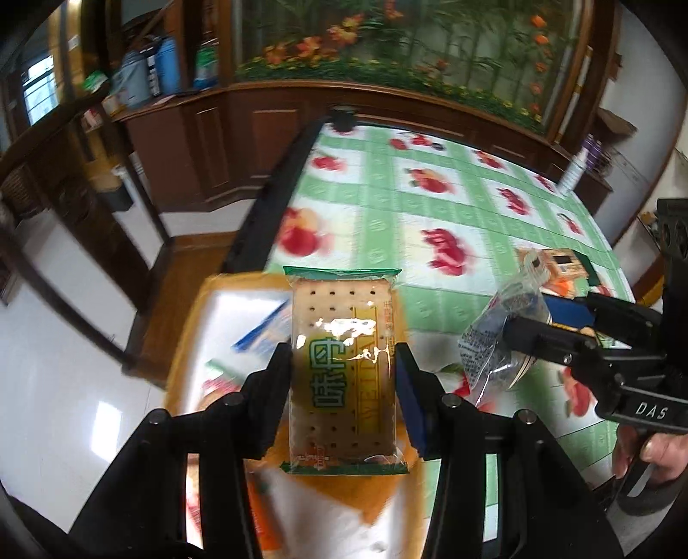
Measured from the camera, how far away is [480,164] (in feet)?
1.748

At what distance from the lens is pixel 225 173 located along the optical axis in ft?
4.340

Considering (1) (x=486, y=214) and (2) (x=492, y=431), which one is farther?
(1) (x=486, y=214)

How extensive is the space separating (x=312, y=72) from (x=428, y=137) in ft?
2.587

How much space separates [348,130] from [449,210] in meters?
0.329

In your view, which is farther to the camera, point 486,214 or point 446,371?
point 486,214

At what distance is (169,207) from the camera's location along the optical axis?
1373 millimetres

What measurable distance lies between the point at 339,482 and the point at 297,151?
515 mm

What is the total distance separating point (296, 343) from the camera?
0.116 m

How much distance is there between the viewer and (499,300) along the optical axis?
0.430 feet

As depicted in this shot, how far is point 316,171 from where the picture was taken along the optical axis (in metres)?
0.427

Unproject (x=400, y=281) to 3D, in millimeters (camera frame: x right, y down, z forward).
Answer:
(70, -3, 306)

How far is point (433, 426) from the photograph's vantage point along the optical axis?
0.230 ft

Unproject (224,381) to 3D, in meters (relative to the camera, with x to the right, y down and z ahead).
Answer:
(-0.097, 0.081, 0.195)

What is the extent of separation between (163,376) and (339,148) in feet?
1.961

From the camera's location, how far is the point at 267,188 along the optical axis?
39.7 cm

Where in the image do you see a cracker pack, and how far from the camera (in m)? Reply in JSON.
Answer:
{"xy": [343, 369], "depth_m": 0.111}

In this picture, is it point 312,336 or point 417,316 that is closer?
point 312,336
